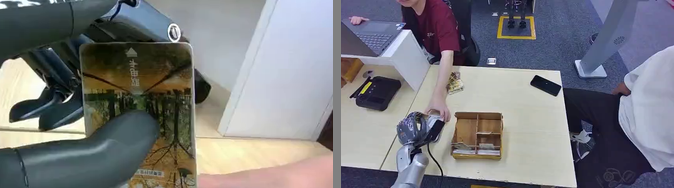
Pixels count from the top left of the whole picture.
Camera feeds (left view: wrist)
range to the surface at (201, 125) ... 380 mm.
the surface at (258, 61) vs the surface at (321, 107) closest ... The surface at (258, 61).
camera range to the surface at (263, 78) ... 348 mm.
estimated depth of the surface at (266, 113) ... 378 mm.
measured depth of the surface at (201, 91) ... 456 mm.
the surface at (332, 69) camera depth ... 406 mm.
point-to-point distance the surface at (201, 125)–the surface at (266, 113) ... 90 mm.
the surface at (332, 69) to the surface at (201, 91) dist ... 194 mm.
